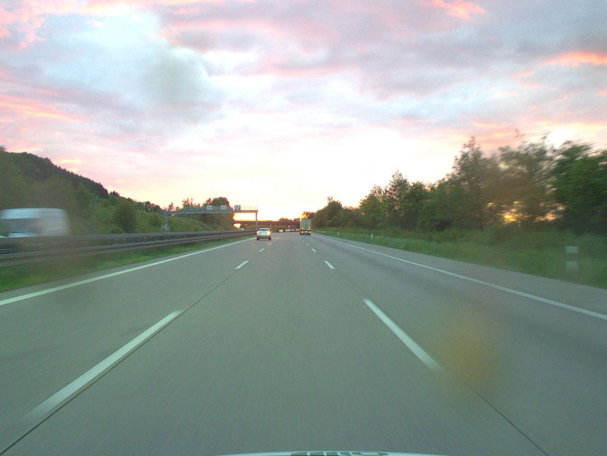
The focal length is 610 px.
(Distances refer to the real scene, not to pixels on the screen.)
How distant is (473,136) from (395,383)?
5439 cm

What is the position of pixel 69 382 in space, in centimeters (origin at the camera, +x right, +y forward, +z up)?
(-233, 613, -147)

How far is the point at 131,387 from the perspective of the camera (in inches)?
233

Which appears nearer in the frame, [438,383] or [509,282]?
[438,383]

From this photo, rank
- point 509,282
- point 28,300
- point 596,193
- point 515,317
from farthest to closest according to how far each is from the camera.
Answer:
point 596,193 → point 509,282 → point 28,300 → point 515,317

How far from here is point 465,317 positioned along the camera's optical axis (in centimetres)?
1089

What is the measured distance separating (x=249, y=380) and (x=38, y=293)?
9.85 m

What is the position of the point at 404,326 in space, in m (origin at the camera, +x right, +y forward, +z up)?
(1.61, 9.75, -1.49)

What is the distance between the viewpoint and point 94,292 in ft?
47.6

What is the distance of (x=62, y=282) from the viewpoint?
17.1 meters

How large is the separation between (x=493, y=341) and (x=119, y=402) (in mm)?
5277

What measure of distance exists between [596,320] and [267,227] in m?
67.3

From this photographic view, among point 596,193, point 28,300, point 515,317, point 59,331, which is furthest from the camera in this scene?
point 596,193

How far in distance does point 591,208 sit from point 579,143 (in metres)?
10.4

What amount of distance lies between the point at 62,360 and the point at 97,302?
568cm

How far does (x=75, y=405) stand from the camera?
17.6 feet

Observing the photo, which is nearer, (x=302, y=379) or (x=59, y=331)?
(x=302, y=379)

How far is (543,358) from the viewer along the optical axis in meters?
7.35

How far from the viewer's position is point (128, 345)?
26.2 ft

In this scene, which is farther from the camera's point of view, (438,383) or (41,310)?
(41,310)

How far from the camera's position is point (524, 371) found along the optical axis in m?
6.76

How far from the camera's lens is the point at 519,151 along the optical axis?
47.2 metres

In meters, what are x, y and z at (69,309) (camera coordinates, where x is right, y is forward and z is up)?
(-4.39, 11.54, -1.45)
